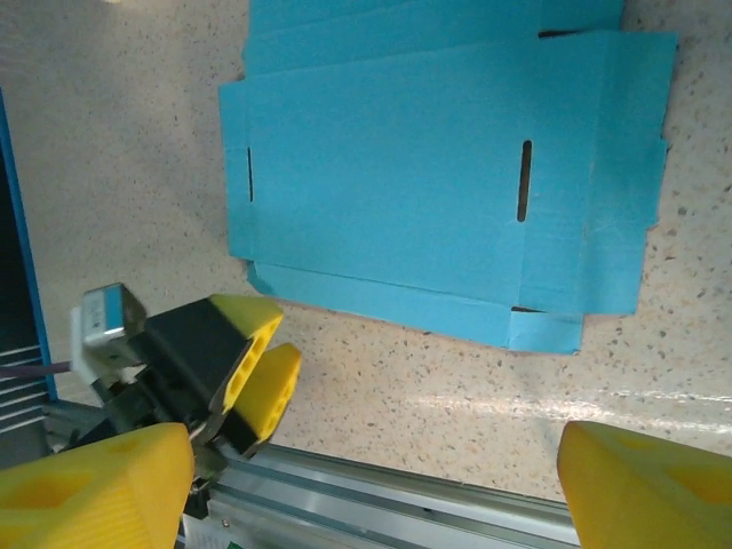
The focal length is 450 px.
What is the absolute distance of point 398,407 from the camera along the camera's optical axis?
304 mm

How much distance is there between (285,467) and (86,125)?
431 millimetres

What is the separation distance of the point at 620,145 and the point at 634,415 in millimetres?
132

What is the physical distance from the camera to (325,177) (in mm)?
289

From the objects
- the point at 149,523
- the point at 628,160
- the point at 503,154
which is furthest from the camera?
the point at 503,154

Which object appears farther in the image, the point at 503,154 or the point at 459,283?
the point at 459,283

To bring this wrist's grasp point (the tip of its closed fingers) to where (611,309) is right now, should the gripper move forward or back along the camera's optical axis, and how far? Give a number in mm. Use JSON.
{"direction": "forward", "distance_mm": 123}

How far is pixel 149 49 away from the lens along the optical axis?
41.3 centimetres

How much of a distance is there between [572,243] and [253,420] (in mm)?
216

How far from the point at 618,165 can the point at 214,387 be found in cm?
21.2

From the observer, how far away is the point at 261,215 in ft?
1.069

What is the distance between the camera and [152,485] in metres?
0.079

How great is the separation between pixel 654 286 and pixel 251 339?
0.646ft

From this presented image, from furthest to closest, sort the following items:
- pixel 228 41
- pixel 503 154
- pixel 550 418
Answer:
1. pixel 228 41
2. pixel 550 418
3. pixel 503 154

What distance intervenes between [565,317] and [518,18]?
14.8 centimetres

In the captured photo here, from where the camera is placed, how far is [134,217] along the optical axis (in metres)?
0.465

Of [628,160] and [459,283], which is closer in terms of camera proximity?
[628,160]

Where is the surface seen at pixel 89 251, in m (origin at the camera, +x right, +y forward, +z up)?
(-0.333, 0.532, 0.034)

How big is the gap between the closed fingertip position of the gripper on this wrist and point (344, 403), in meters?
0.245

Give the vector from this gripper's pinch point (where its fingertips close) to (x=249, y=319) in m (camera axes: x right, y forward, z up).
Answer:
(-0.062, 0.139, 0.014)

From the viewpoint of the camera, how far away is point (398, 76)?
0.252m

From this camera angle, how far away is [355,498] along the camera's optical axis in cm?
33.7

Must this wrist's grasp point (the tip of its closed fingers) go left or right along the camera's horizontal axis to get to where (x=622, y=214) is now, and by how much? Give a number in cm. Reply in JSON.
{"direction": "right", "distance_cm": 11.7}

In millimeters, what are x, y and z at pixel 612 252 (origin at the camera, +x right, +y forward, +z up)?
(115, 210, 13)

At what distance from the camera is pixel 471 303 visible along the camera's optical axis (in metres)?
0.249

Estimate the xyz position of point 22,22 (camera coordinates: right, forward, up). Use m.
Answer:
(-0.431, 0.555, 0.321)

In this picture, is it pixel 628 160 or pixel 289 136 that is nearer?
pixel 628 160
